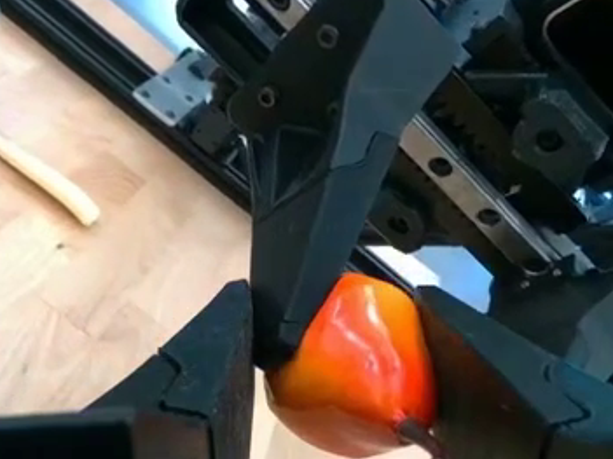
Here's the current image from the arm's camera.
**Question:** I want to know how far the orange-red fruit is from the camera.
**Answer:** Looks like 88 mm.

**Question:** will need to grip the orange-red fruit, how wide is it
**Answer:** Roughly 25 mm.

